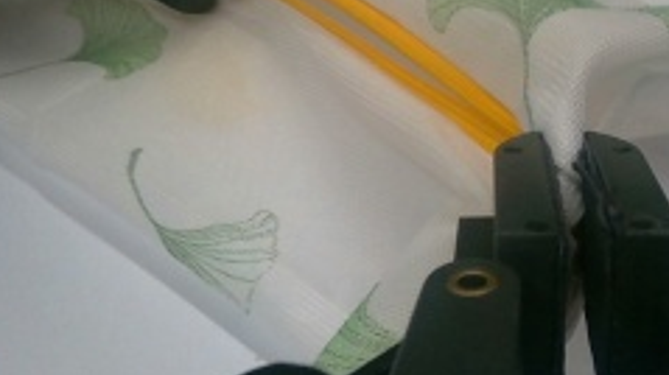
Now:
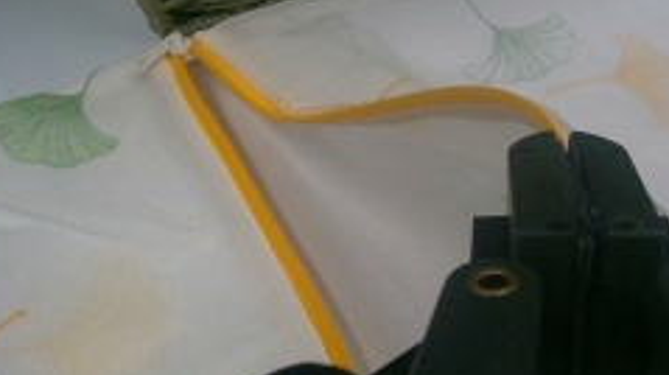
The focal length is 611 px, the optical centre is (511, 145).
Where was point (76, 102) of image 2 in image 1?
out of view
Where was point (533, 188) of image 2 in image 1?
on the gripper
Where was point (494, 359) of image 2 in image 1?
on the gripper
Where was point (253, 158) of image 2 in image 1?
out of view
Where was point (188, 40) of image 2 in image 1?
out of view
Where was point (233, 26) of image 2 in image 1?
out of view
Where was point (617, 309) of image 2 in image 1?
on the gripper
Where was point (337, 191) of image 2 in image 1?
out of view
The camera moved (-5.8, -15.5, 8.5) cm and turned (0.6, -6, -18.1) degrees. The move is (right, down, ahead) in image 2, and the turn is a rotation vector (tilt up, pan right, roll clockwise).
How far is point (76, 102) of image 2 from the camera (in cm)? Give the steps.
Match in image 1: out of view, so can't triangulate
Depth by eye: about 21.8 cm
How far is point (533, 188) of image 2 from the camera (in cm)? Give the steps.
Match in image 1: it moves with the camera, so can't triangulate
Depth by eye: about 9.1 cm
